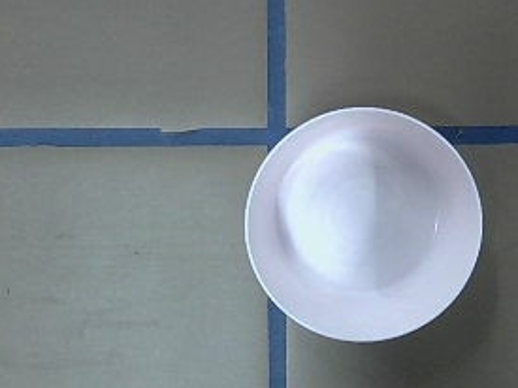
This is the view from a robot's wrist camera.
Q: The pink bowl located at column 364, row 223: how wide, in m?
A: 0.119 m
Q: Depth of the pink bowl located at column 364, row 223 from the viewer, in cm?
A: 47.6 cm
